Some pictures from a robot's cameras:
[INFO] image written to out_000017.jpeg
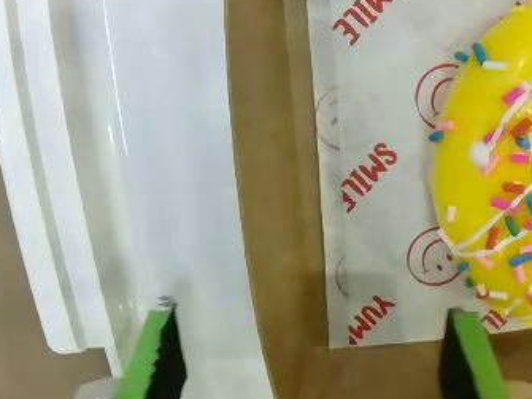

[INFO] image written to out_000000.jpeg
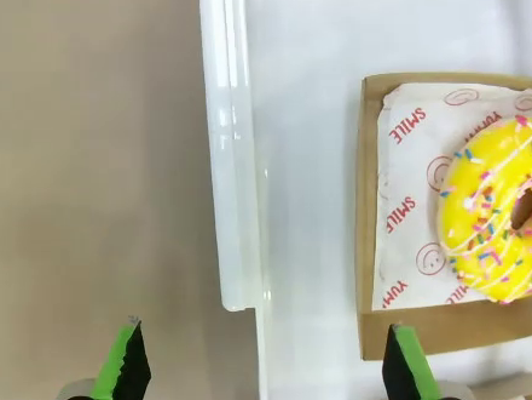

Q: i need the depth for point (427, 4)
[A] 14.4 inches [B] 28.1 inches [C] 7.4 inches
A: [C]
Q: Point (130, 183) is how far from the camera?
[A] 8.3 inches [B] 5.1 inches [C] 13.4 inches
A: [A]
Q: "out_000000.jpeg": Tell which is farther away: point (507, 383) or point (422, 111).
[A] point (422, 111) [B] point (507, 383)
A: [B]
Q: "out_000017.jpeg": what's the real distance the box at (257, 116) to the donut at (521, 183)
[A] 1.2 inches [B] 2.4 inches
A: [B]
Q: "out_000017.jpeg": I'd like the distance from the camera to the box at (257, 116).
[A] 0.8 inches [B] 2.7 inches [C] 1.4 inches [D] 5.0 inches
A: [D]
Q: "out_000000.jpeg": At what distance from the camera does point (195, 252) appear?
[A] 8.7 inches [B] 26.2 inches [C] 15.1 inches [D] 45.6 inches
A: [A]
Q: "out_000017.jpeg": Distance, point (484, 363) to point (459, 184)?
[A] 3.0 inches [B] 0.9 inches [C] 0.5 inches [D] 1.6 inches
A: [D]
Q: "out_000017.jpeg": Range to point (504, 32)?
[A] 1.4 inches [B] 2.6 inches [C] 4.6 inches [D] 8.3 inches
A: [C]
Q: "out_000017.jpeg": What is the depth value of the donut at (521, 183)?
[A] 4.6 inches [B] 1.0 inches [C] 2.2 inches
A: [A]
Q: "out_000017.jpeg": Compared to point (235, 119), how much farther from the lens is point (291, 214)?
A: 1.1 inches
